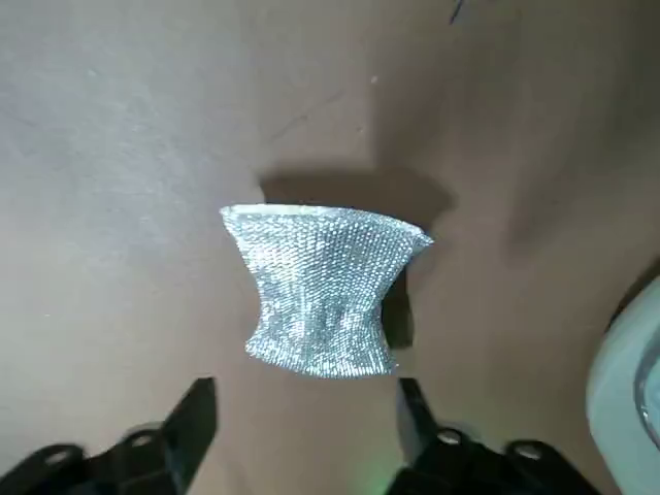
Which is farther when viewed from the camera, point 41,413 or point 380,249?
point 41,413

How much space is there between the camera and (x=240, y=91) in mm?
167

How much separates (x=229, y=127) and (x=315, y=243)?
0.210 ft

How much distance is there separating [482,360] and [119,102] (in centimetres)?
24.4

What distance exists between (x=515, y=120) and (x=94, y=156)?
19.2 centimetres

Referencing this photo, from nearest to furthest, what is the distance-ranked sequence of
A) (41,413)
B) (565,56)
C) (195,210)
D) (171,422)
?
(171,422) < (565,56) < (195,210) < (41,413)

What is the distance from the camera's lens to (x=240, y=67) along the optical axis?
0.530ft

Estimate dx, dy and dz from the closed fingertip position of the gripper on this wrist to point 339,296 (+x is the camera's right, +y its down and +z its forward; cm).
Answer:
(1.3, -3.1, 4.2)

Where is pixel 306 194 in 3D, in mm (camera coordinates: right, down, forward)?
(-12, -27, 193)

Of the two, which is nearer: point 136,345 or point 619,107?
point 619,107

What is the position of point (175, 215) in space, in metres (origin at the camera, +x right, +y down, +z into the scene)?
(-0.080, -0.018, 0.205)

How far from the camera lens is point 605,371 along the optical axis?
197mm

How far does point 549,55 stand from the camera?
15.1 centimetres

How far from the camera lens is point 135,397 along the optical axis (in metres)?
0.30

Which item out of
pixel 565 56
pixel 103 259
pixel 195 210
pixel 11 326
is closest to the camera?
pixel 565 56

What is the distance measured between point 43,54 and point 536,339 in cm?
28.7

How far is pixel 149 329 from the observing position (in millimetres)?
257

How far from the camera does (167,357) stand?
27.3 cm

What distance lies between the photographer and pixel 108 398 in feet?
1.01

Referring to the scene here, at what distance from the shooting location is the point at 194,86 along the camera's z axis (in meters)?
0.17

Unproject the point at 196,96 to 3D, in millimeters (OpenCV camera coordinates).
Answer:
(-58, -65, 170)

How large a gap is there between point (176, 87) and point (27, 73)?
0.07 metres

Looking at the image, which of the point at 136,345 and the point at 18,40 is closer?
the point at 18,40

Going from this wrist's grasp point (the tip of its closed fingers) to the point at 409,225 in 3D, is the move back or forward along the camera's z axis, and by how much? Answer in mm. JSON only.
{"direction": "forward", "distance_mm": 29}

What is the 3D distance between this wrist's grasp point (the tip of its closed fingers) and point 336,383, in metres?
0.13

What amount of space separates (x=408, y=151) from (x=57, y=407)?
340 millimetres

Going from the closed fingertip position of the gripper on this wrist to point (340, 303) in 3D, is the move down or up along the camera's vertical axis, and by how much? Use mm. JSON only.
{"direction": "up", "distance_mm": 27}
